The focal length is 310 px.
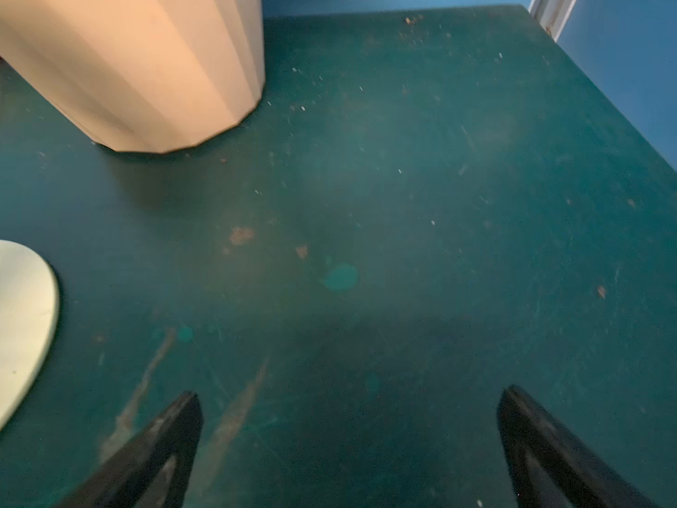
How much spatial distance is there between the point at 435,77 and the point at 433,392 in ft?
0.845

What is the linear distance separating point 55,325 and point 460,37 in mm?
406

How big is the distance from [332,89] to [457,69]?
0.124 metres

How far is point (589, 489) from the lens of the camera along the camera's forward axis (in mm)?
66

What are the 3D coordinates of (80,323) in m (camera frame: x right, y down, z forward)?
(-0.137, 0.034, 0.167)

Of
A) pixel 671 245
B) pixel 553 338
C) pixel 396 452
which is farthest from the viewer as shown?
pixel 671 245

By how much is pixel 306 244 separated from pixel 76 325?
0.421 ft

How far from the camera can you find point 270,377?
0.153m

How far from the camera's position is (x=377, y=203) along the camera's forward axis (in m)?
0.206

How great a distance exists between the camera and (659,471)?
5.21 inches

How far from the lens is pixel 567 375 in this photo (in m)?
0.151

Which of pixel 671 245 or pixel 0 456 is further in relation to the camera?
pixel 671 245

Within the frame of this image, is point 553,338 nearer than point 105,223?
Yes

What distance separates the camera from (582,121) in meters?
0.246

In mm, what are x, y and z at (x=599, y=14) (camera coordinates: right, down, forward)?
(275, -234, 306)

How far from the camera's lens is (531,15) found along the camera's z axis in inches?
14.38

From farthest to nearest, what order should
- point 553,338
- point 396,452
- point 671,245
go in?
point 671,245, point 553,338, point 396,452

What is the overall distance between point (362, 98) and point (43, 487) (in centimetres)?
29.2

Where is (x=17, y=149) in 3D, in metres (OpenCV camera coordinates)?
(-0.252, -0.076, 0.238)

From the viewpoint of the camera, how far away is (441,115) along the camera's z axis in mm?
252

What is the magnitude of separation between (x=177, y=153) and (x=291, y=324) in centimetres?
16.0

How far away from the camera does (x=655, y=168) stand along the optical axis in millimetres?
218

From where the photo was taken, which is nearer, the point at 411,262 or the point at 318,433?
the point at 318,433
